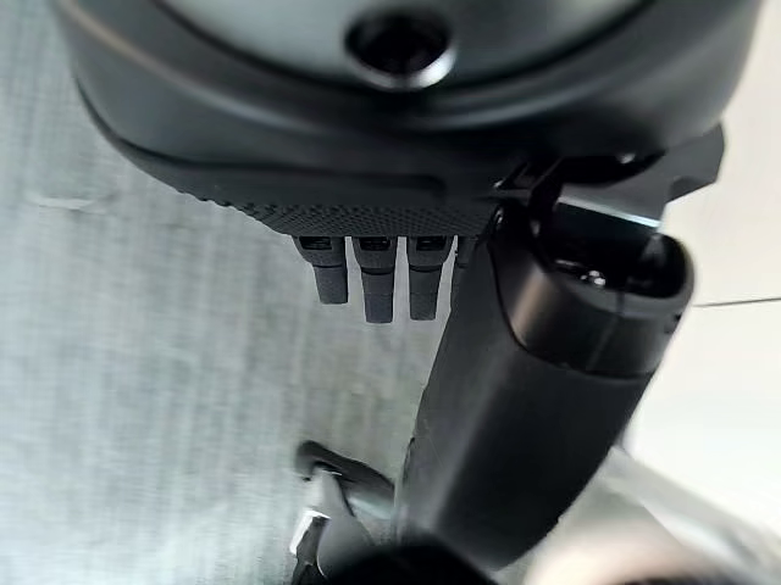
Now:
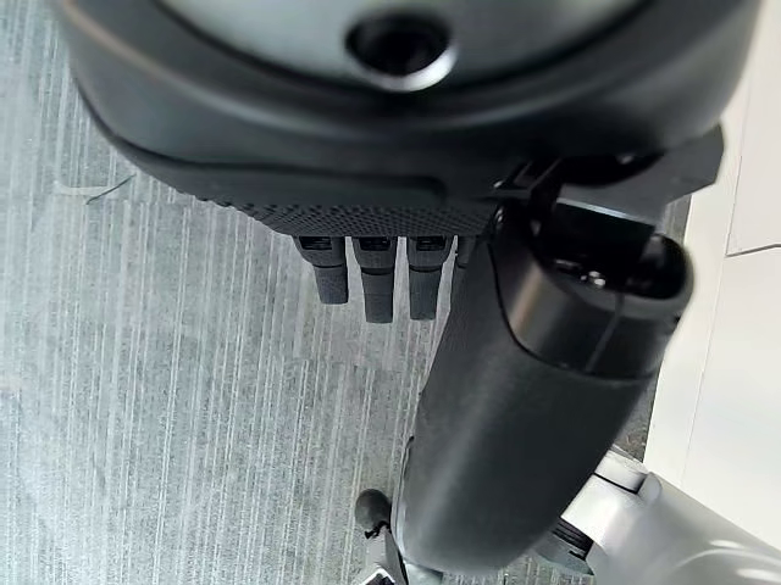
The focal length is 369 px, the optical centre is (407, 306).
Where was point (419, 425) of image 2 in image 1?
on the gripper
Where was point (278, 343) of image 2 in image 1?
[276, 369]
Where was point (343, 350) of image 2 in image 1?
[342, 378]
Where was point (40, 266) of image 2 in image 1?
[10, 281]
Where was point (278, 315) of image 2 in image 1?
[277, 341]
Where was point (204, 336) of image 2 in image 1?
[196, 361]
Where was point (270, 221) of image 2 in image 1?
on the gripper
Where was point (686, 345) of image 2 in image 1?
hidden
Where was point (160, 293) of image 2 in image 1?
[148, 315]
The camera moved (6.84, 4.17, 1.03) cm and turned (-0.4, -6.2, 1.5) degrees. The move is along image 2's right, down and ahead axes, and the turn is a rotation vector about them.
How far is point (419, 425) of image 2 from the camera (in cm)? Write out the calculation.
Same point in image 1: it moves with the camera, so can't triangulate
Depth by eye ~ 8.9 cm
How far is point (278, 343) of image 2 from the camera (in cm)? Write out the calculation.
Same point in image 1: (276, 369)
Lens distortion: small
With the camera's turn undone = (276, 369) rotated by (0.4, 6.2, -1.5) degrees = (321, 367)
Shift in x = 321 - 278 = 43 px
Pixels from centre = 321 - 407 = -86 px
Depth = (focal length * move right - pixels from centre * move ahead) / shift = (369 * 6.84 - (-86) * 1.03) / 43 = (2523.96 - (-88.58)) / 43 = 2612.54 / 43 = 60.8 cm
